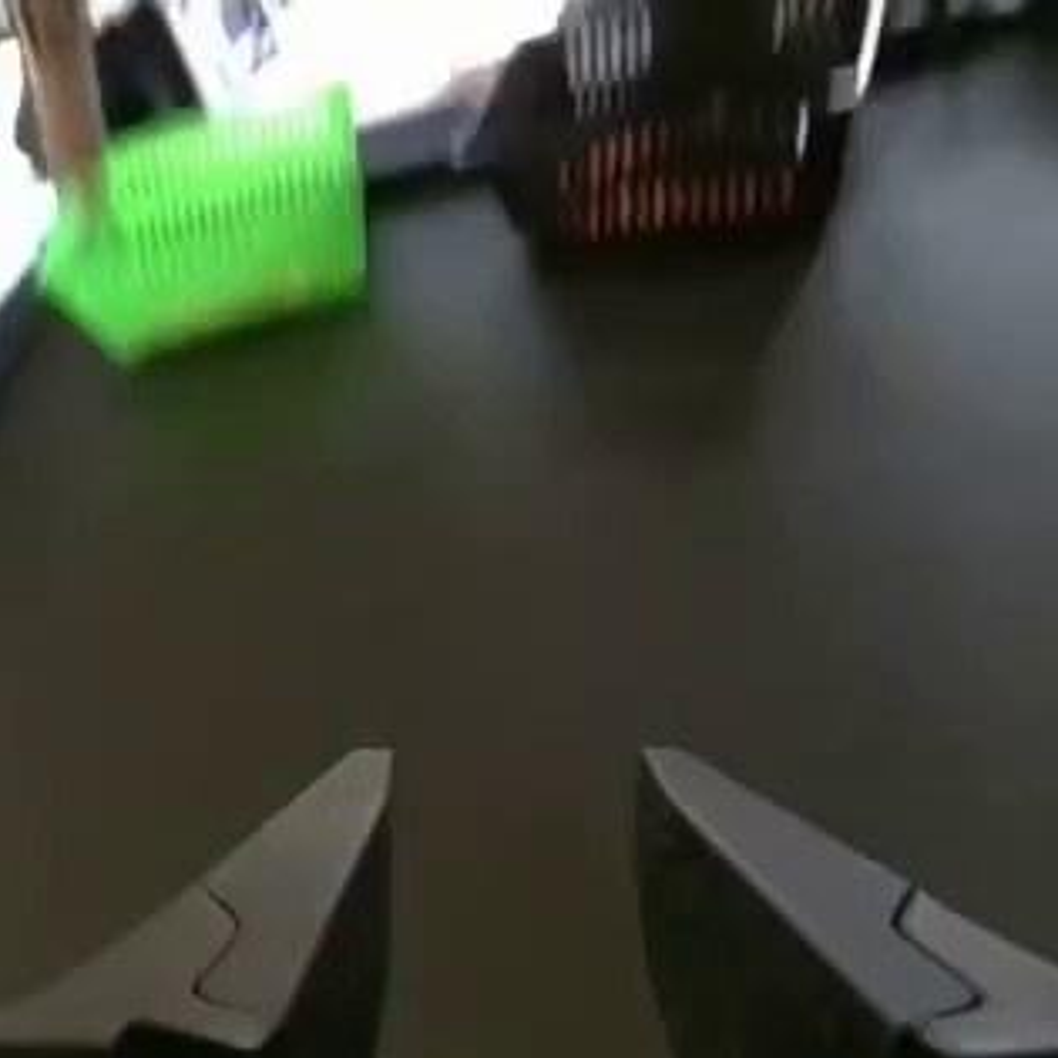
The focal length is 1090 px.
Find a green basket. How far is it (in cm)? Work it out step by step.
Position in the image: (223, 246)
Edge pixels: (42, 275), (358, 180)
Span in pixels = sqrt((358 - 42)^2 + (275 - 180)^2) = 330 px
Actual span: about 14.4 cm
Distance from the camera = focal length * actual span / span in pixels = 1090 * 14.4 / 330 = 47.6 cm
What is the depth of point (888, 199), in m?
0.398
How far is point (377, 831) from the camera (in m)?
0.090
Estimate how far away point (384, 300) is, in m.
0.470
